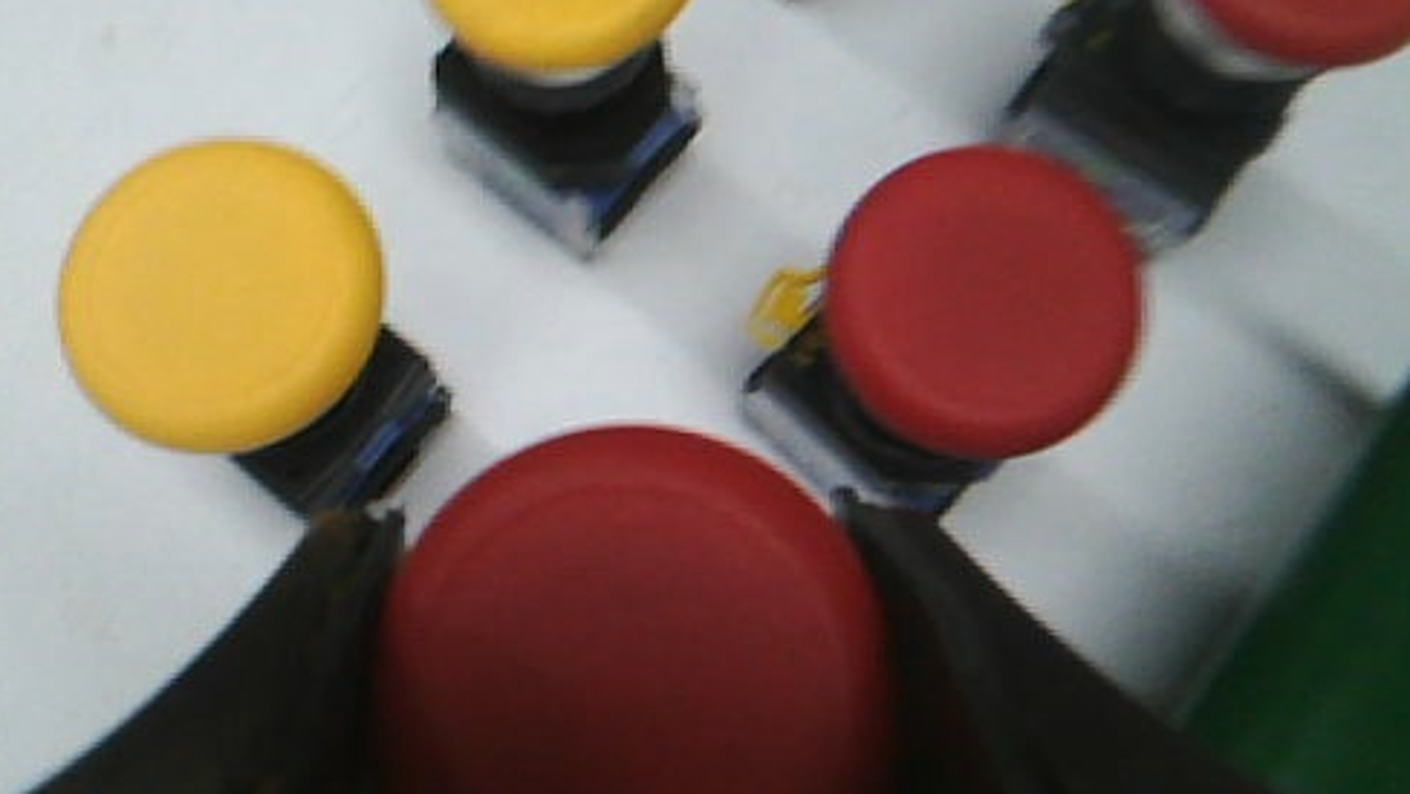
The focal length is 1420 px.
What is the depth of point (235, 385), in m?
0.17
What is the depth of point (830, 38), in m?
0.26
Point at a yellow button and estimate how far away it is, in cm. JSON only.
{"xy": [221, 293], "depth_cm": 17.0}
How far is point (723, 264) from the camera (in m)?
0.25
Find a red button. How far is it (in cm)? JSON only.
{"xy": [631, 691], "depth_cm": 9.7}
